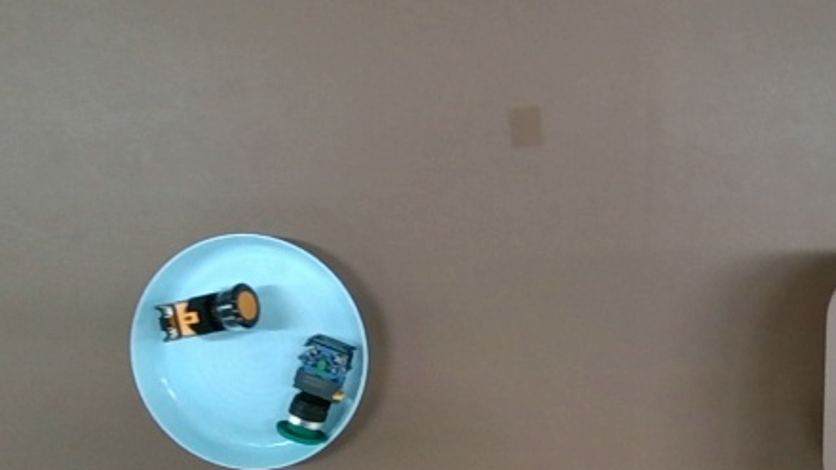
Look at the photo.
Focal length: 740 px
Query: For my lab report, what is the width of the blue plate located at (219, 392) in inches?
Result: Around 7.4 inches across.
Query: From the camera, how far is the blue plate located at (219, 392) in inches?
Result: Roughly 23.2 inches from the viewpoint.
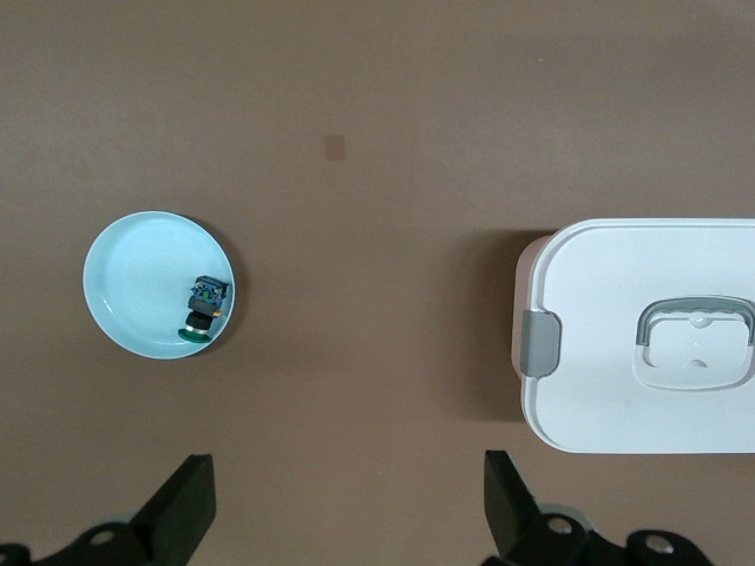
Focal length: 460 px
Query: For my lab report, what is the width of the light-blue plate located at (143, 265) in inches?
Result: Around 7.4 inches across.
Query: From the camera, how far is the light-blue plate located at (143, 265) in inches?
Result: Roughly 22.6 inches from the viewpoint.
